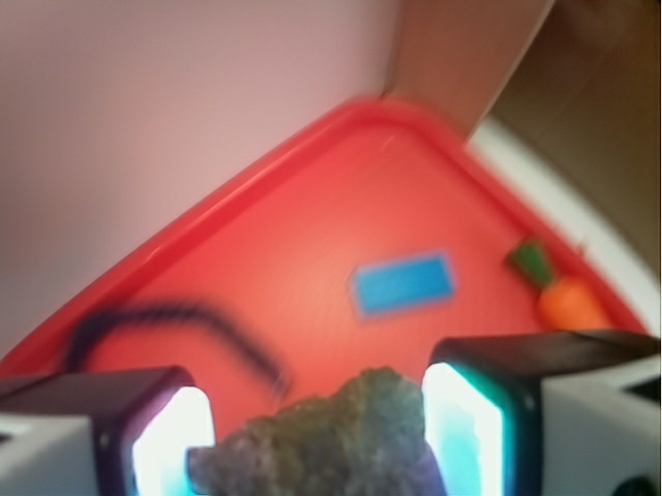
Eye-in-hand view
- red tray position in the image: (311, 195)
